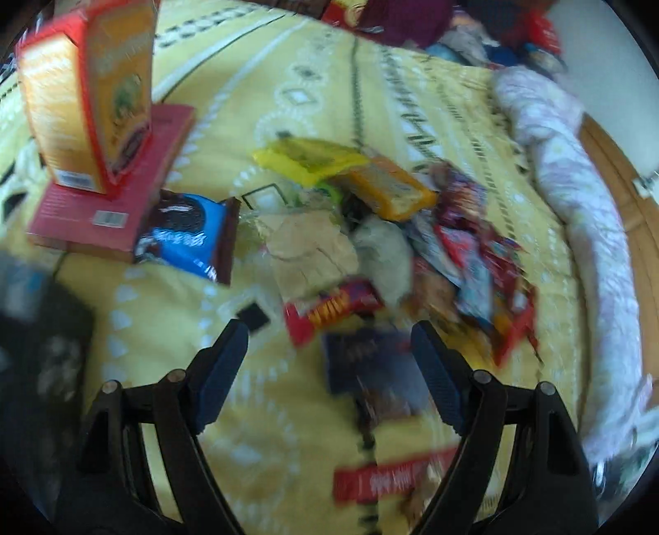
### How far do you reckon the flat red box at (111, 197) is from the spot at pixel (244, 99) in cm? Round it. Use a full sentence.
The distance separating the flat red box at (111, 197) and the spot at pixel (244, 99) is roughly 19 centimeters.

### What's the distance to the spot at pixel (346, 481) from the camera position in cm? Round it. Use a full sentence.
Looking through the camera, the spot at pixel (346, 481) is about 12 centimeters away.

### I want to know how far the blue cookie pack at (190, 238) is from the camera. (Unit: cm) Round it. Use a full sentence.
The scene depth at the blue cookie pack at (190, 238) is 14 centimeters.

### Does the camera see the yellow patterned bedspread at (288, 82) from a shorter distance than the dark blue packet at (370, 366)? Reply YES or NO.
NO

### What's the range from the camera to the red packet at (329, 309) in cm? Round it. Use a full sentence.
Relative to the camera, the red packet at (329, 309) sits at a depth of 17 centimeters.

### Give the range difference of the spot at pixel (444, 220) relative to the flat red box at (111, 197). (Unit: cm) Round it. Use a full sentence.
Seen from the camera, the spot at pixel (444, 220) lies further off than the flat red box at (111, 197) by about 10 centimeters.

### Guess how far the red wrapper at (391, 477) is from the lens. (Unit: cm) Round it. Use a full sentence.
The camera is separated from the red wrapper at (391, 477) by 13 centimeters.

